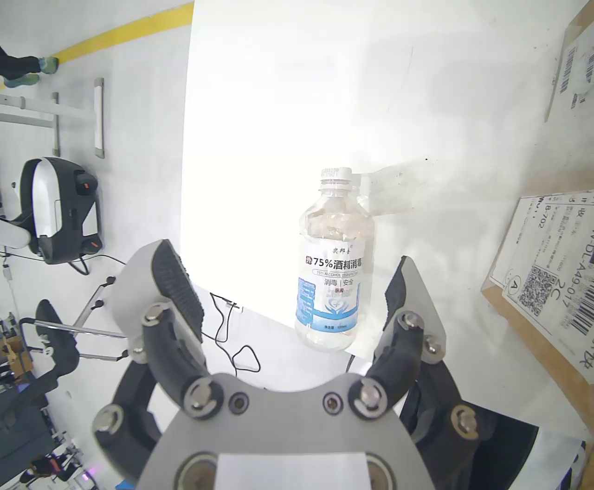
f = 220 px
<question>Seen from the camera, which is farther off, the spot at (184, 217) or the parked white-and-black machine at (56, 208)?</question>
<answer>parked white-and-black machine at (56, 208)</answer>
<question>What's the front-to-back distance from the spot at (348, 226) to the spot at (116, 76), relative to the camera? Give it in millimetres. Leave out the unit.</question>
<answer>1000</answer>
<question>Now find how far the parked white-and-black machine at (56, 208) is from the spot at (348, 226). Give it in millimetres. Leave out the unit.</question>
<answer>1813</answer>
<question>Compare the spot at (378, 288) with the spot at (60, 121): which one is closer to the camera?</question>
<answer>spot at (378, 288)</answer>
